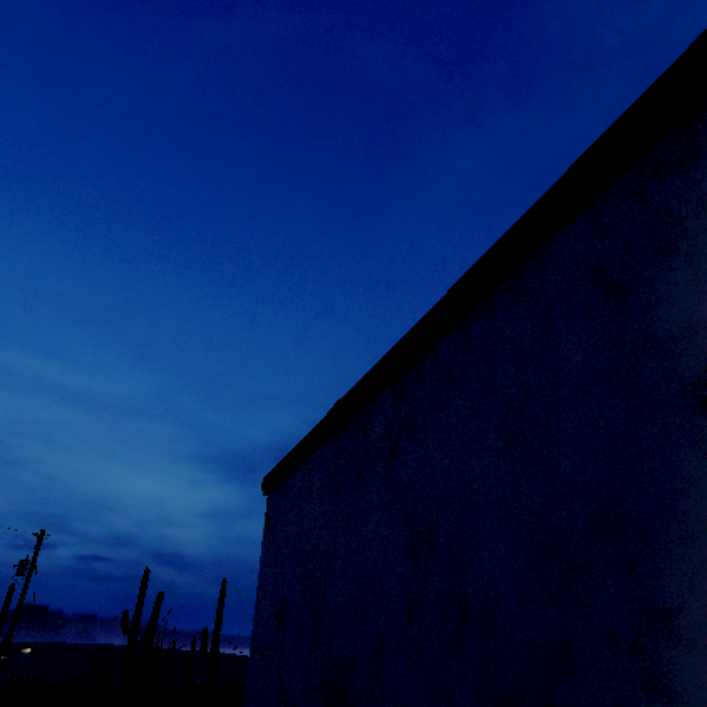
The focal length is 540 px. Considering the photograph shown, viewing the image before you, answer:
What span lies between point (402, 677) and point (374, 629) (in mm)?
568

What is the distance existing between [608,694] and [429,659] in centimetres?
148

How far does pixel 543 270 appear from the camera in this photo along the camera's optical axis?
129 inches

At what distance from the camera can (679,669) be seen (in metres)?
1.95

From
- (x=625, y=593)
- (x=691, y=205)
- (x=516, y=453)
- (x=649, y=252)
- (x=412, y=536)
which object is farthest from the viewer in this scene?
(x=412, y=536)

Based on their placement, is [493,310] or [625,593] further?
[493,310]

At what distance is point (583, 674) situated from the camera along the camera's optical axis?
2.34 meters

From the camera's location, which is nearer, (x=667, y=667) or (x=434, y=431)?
(x=667, y=667)

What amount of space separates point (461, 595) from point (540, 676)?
77cm

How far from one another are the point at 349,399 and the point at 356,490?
980 millimetres

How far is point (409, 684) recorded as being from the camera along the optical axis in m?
3.60

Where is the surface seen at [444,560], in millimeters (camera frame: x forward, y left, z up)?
(3550, -626, -1391)

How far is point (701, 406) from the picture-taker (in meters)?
2.11

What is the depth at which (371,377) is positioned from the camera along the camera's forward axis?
5.30 m

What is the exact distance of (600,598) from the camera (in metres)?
2.35

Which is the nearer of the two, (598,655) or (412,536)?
(598,655)

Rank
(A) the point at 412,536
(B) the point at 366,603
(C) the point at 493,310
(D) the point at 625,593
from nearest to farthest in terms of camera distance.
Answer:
(D) the point at 625,593
(C) the point at 493,310
(A) the point at 412,536
(B) the point at 366,603

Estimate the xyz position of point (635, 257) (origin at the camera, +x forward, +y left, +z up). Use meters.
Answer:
(2.62, -1.43, 0.48)

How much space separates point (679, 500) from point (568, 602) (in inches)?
30.7

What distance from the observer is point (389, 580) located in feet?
13.7

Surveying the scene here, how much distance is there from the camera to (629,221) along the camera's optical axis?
8.90 ft

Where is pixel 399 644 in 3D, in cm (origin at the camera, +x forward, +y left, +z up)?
(383, -35, -210)

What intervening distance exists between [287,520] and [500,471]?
4.50 meters
